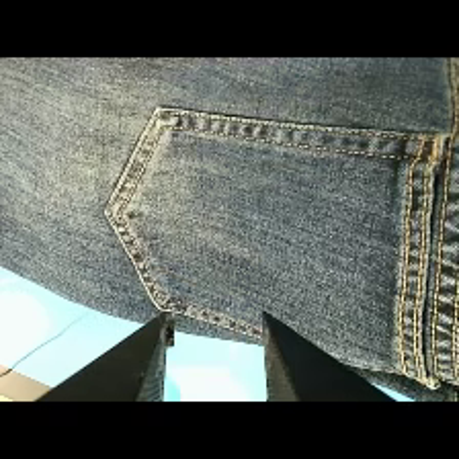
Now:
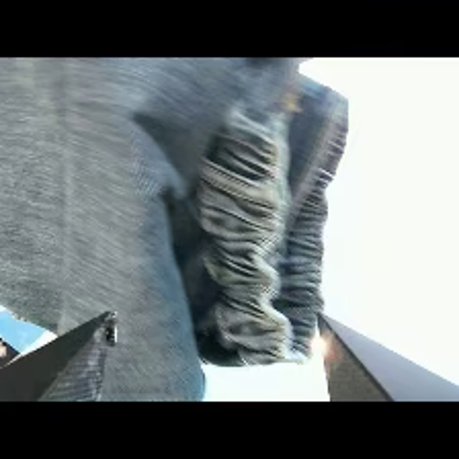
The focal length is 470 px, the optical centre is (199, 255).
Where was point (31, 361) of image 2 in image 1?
on the gripper
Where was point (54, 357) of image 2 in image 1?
on the gripper
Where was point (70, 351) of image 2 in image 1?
on the gripper
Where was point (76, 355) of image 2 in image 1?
on the gripper
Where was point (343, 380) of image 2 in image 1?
on the gripper
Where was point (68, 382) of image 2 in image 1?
on the gripper
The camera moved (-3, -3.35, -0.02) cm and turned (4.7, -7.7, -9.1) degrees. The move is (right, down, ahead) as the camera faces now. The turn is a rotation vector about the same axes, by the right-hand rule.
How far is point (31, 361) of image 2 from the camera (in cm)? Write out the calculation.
Same point in image 1: it moves with the camera, so can't triangulate
Depth by eye ~ 14.7 cm
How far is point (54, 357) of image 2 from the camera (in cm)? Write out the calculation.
Same point in image 1: it moves with the camera, so can't triangulate
Depth by eye ~ 14.9 cm
